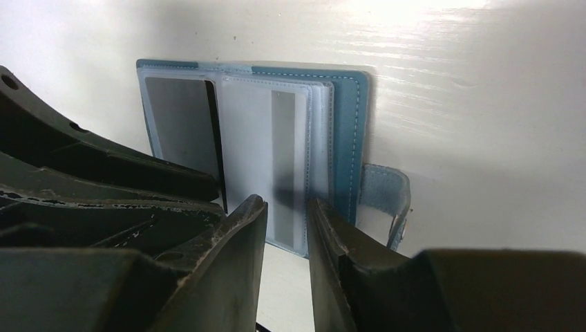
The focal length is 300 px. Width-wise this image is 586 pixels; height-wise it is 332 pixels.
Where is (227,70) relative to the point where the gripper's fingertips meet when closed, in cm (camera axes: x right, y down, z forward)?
(-3.2, -6.9, 1.2)

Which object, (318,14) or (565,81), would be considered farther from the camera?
(318,14)

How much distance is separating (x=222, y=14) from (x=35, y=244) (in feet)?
0.440

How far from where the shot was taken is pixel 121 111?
0.235 metres

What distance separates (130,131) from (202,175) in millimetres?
99

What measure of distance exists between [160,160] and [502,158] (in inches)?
6.55

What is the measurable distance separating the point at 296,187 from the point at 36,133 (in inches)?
4.98

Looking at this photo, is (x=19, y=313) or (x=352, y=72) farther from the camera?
(x=352, y=72)

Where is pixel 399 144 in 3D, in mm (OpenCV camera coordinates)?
(46, -9, 126)

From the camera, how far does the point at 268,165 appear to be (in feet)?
0.523

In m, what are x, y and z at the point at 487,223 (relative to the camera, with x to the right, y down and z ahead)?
(0.079, 0.023, 0.118)

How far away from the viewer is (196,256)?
73 mm

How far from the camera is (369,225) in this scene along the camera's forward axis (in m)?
0.147

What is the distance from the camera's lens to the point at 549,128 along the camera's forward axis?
9.8cm

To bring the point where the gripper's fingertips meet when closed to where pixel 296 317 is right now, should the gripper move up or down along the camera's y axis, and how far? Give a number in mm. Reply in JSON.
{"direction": "down", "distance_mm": 89}

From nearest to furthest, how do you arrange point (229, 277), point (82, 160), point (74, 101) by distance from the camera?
point (229, 277), point (82, 160), point (74, 101)

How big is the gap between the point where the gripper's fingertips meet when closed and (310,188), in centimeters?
1.4

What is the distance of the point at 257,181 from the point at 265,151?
0.068ft

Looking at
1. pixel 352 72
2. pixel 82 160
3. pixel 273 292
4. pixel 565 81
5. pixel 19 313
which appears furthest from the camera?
pixel 273 292

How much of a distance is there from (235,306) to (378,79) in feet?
0.323

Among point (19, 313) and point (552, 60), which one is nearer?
point (19, 313)

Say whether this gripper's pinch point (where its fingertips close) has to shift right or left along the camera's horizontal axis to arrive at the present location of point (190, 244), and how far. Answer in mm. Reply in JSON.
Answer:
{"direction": "left", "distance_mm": 26}

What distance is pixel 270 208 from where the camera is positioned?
171 mm

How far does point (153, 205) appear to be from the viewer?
14.2 centimetres

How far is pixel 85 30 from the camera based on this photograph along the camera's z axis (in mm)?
223

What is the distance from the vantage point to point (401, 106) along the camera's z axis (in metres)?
0.121

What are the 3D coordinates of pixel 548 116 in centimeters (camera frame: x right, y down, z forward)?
(8.5, -1.6, 9.7)
